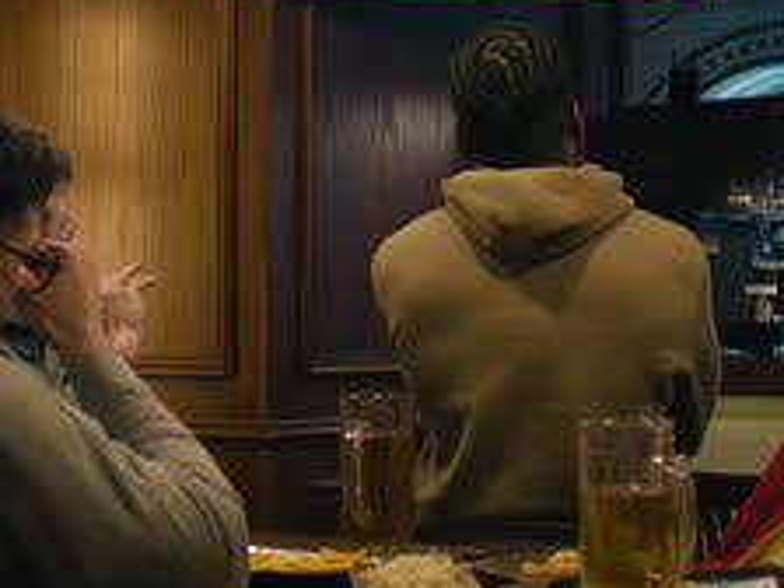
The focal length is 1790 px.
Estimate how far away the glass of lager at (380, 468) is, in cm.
205.5
